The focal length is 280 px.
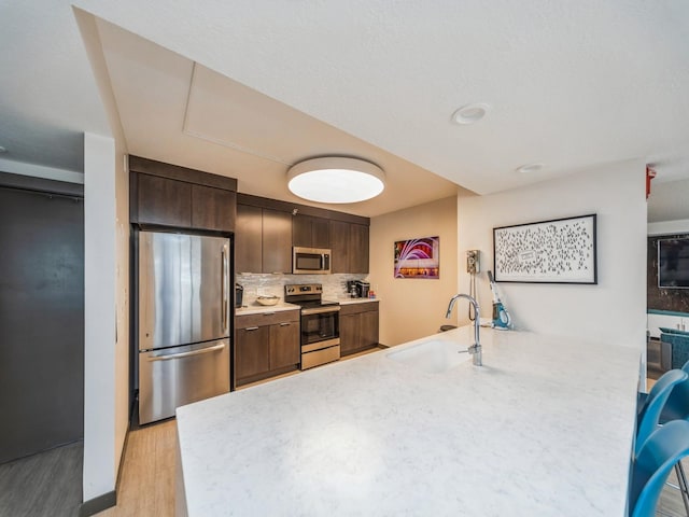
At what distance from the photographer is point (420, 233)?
13.0 ft

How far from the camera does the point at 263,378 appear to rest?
3.36 meters

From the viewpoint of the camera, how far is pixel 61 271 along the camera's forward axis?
215 cm

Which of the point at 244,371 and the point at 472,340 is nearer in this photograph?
the point at 472,340

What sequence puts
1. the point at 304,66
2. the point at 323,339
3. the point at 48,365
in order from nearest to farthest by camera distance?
the point at 304,66 → the point at 48,365 → the point at 323,339

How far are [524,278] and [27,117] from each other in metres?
3.44

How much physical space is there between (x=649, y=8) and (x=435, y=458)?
57.7 inches

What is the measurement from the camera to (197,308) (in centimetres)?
262

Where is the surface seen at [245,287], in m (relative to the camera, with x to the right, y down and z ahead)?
(-1.32, 0.38, 3.68)

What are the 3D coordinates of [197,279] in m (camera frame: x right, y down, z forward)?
(-1.40, 0.20, 2.62)

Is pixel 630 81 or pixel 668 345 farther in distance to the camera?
pixel 668 345

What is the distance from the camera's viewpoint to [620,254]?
1.99 meters

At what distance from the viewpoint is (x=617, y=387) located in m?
1.27

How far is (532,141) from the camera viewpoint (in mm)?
1664

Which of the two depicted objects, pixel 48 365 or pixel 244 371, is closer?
pixel 48 365

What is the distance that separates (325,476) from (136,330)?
97.4 inches

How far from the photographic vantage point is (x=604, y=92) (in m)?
1.21

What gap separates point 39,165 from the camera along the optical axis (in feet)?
6.46

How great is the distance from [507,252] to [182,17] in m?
2.71

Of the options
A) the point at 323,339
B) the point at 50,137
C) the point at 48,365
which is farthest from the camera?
the point at 323,339

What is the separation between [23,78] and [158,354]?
6.91 ft

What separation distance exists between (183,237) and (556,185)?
330cm

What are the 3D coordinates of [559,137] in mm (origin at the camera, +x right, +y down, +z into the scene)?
(1258, -709, 1610)
